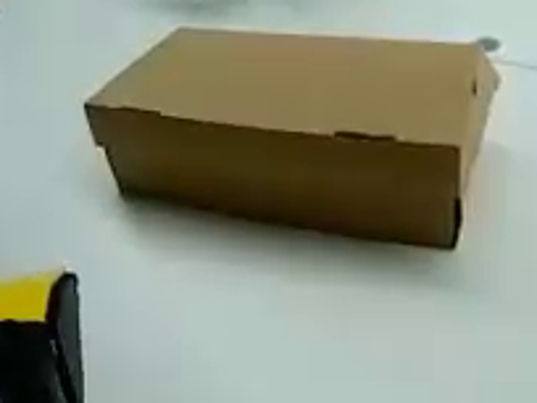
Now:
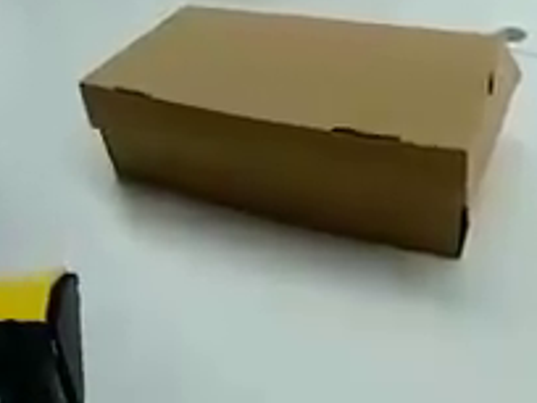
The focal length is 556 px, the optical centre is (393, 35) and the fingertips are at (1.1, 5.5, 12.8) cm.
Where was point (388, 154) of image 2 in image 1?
[383, 155]
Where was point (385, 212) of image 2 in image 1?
[382, 209]
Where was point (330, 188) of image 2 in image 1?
[327, 191]
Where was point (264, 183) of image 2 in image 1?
[265, 189]
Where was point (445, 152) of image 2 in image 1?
[439, 148]
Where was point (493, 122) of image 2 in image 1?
[477, 124]
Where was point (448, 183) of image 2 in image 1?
[442, 178]
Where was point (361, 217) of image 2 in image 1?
[359, 216]
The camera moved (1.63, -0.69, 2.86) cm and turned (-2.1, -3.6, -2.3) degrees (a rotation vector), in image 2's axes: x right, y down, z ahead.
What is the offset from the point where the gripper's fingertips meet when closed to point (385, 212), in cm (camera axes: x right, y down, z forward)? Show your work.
In image 1: (382, 209)
Lens distortion: small
With the camera's turn undone = (382, 209) rotated by (2.1, 3.6, 2.3) degrees = (410, 187)
Parallax in x = 410 - 385 = 25 px
Pixels from centre = 410 - 393 = 17 px
Depth = (focal length * move right - pixels from centre * move ahead) / parallax = (556 * 1.63 - 17 * 2.86) / 25 = (906.28 - 48.62) / 25 = 857.66 / 25 = 34.3 cm
Right of the camera ≈ -0.5 cm
Down from the camera ≈ 11.3 cm
From the fingertips = (right, down, depth) - fingertips = (-0.5, 11.3, 34.3) - (1.1, 5.5, 12.8) = (-1.6, 5.8, 21.5) cm
Would closing now pinch that exact spot? no
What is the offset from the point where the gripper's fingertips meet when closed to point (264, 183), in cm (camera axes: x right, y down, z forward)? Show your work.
In image 1: (265, 189)
Lens distortion: small
With the camera's turn undone = (265, 189) rotated by (2.1, 3.6, 2.3) degrees = (297, 161)
Parallax in x = 297 - 264 = 33 px
Pixels from centre = 297 - 393 = -96 px
Depth = (focal length * move right - pixels from centre * move ahead) / parallax = (556 * 1.63 - (-96) * 2.86) / 33 = (906.28 - (-274.56)) / 33 = 1180.84 / 33 = 35.8 cm
Right of the camera ≈ -8.7 cm
Down from the camera ≈ 10.0 cm
From the fingertips = (right, down, depth) - fingertips = (-8.7, 10.0, 35.8) - (1.1, 5.5, 12.8) = (-9.8, 4.5, 23.0) cm
Would closing now pinch that exact spot? no
